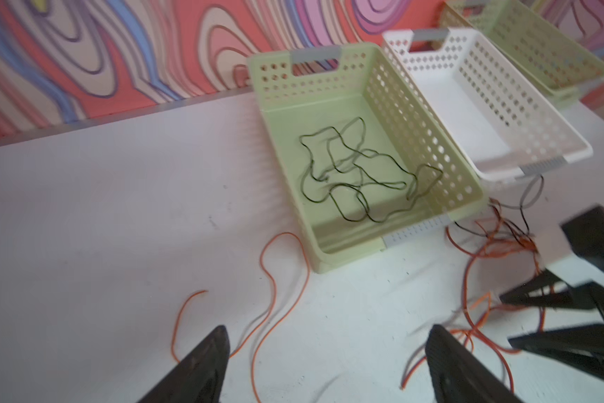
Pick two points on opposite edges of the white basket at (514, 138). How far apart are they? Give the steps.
Physical size ~ 30.3 cm
Edge pixels: (408, 29), (544, 171)
Size in pixels = sqrt((544 - 408)**2 + (171 - 29)**2) = 197 px
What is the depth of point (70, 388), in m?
0.210
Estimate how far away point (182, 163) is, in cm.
32.9
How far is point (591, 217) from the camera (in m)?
0.161
